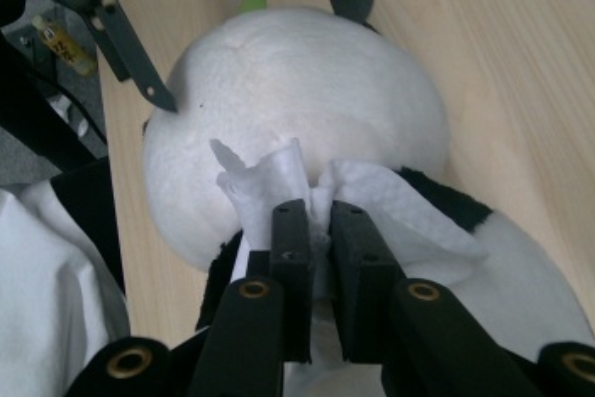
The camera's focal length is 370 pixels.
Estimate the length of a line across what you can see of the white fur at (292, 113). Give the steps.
Physical size ~ 11.9 cm
Endpoints: (146, 173), (416, 64)
Apparent size = sqrt((416 - 146)**2 + (173 - 64)**2) = 291 px
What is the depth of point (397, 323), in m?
0.064
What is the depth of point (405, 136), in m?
0.131
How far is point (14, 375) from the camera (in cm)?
26.2
